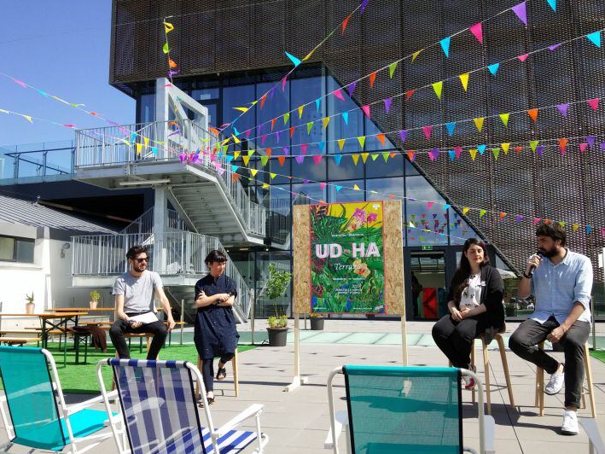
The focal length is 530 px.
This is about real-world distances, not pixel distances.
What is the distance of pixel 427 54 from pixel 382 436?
18766 mm

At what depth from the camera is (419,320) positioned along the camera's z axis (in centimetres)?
1918

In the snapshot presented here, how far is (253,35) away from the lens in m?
20.8

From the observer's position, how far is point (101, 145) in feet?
50.5

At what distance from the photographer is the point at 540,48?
712 inches

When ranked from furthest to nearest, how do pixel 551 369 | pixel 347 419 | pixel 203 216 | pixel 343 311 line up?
pixel 203 216, pixel 343 311, pixel 551 369, pixel 347 419

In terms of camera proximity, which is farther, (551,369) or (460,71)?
(460,71)

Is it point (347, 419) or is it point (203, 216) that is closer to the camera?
point (347, 419)

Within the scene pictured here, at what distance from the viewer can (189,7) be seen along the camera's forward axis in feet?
70.4

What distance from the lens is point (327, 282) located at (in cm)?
645

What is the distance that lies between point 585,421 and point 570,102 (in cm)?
1720

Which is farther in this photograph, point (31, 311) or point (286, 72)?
point (286, 72)

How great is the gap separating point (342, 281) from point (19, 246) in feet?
41.1

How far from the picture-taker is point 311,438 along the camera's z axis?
4.29 m

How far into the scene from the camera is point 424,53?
19181 mm

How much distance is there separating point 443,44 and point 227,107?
1317cm

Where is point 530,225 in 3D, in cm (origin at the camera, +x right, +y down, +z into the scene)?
(758, -4, 1776)

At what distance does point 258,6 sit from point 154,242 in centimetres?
1115

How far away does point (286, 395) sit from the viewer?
19.9 feet

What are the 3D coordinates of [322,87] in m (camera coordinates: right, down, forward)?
(0.78, -5.31, 20.30)

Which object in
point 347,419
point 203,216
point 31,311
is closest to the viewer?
point 347,419

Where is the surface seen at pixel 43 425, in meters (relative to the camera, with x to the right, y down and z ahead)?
(-1.46, 1.12, 3.01)

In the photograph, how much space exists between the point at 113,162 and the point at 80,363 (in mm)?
7728
